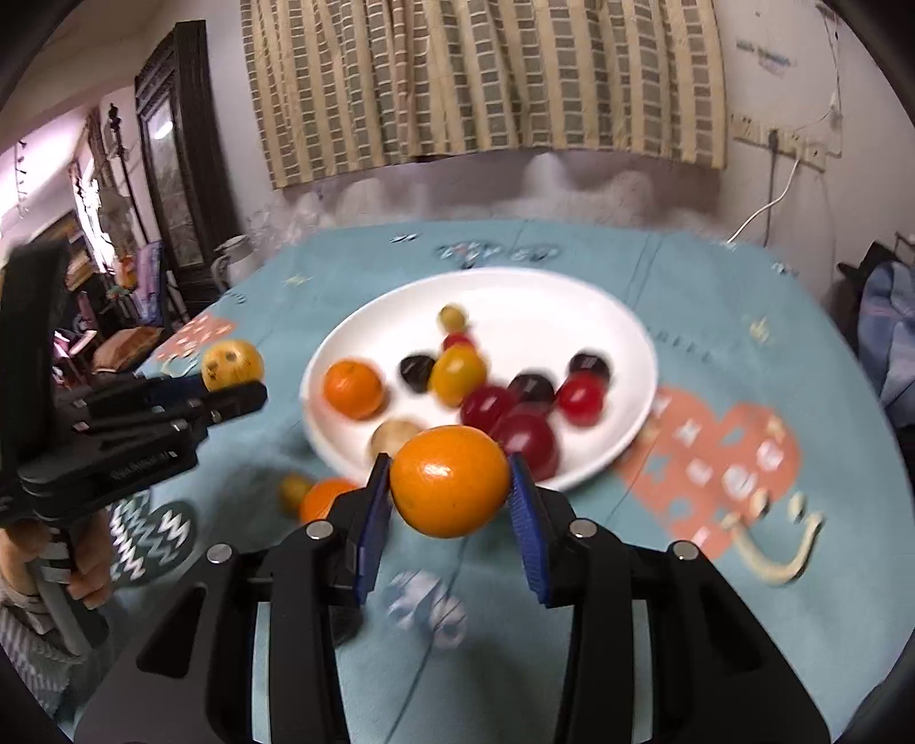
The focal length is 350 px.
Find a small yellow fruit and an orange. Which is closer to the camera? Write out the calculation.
Small yellow fruit: at (294, 489), depth ≈ 18.8 cm
Orange: at (449, 481), depth ≈ 9.7 cm
Depths: 9.7 < 18.8
Closer: orange
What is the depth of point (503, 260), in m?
0.411
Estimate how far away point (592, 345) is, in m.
0.264
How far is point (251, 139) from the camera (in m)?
1.035
